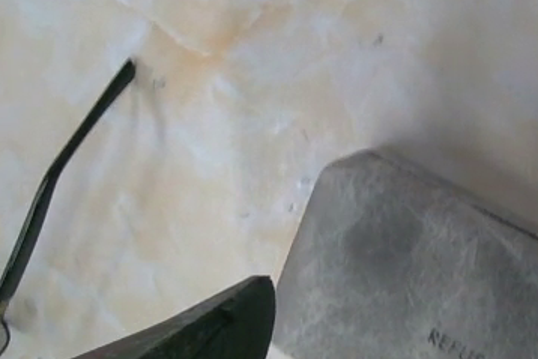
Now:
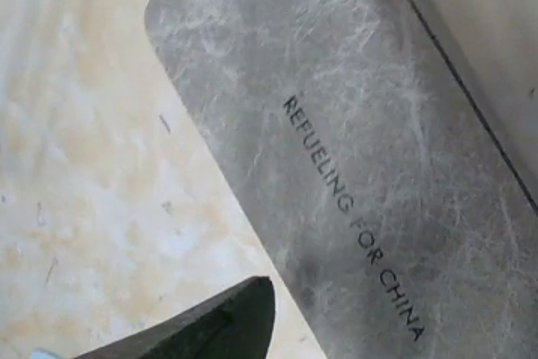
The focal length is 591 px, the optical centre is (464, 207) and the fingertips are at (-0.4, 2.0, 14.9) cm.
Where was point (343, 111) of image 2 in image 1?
[482, 319]
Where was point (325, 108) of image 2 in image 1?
[465, 324]
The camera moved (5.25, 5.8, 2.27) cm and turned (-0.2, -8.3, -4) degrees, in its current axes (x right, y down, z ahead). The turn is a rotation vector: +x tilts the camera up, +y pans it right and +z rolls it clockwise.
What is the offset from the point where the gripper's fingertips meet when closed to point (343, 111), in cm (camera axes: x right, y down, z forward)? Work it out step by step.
Same point in image 1: (482, 319)
Lens distortion: small
Corrected for the turn = (482, 319) rotated by (0.2, 8.3, 4) degrees = (561, 322)
Shift in x = 561 - 343 = 218 px
Pixels from centre = 561 - 464 = 97 px
Depth = (focal length · move right - pixels from centre · move ahead) / shift = (591 · 5.25 - 97 · 2.27) / 218 = (3102.75 - 220.19) / 218 = 2882.56 / 218 = 13.2 cm
Right of the camera = (x - centre x) · depth / focal length = (343 - 464) · 13.2 / 591 = -2.7 cm
Down from the camera = (y - centre y) · depth / focal length = (111 - 207) · 13.2 / 591 = -2.1 cm
From the fingertips = (right, down, depth) - fingertips = (-2.7, -2.1, 13.2) - (-0.4, 2.0, 14.9) = (-2.3, -4.1, -1.7) cm
If I closed now, would that point be between the fingertips? no
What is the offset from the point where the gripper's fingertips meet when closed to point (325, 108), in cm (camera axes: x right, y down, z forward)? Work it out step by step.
Same point in image 1: (465, 324)
Lens distortion: small
Corrected for the turn = (465, 324) rotated by (0.2, 8.3, 4) degrees = (543, 326)
Shift in x = 543 - 325 = 218 px
Pixels from centre = 543 - 464 = 79 px
Depth = (focal length · move right - pixels from centre · move ahead) / shift = (591 · 5.25 - 79 · 2.27) / 218 = (3102.75 - 179.33) / 218 = 2923.42 / 218 = 13.4 cm
Right of the camera = (x - centre x) · depth / focal length = (325 - 464) · 13.4 / 591 = -3.2 cm
Down from the camera = (y - centre y) · depth / focal length = (108 - 207) · 13.4 / 591 = -2.2 cm
From the fingertips = (right, down, depth) - fingertips = (-3.2, -2.2, 13.4) - (-0.4, 2.0, 14.9) = (-2.8, -4.2, -1.5) cm
If I closed now, would that point be between the fingertips? no
